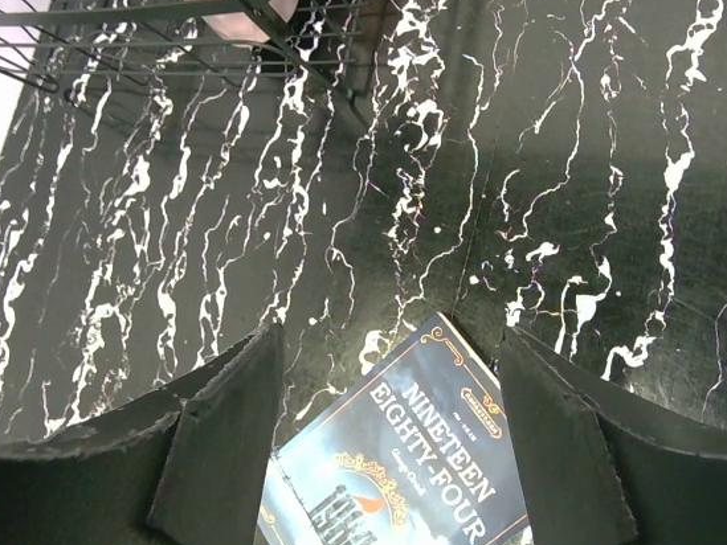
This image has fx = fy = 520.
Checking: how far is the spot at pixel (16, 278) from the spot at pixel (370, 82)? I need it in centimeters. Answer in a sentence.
In the real scene, the spot at pixel (16, 278) and the spot at pixel (370, 82) are separated by 44.8 cm, point to point.
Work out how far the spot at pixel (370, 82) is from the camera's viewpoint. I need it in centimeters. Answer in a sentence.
The camera is separated from the spot at pixel (370, 82) by 44.5 cm.
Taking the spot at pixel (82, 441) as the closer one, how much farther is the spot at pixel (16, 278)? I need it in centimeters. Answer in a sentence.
With the spot at pixel (82, 441) set to zero depth, the spot at pixel (16, 278) sits at 51.6 cm.
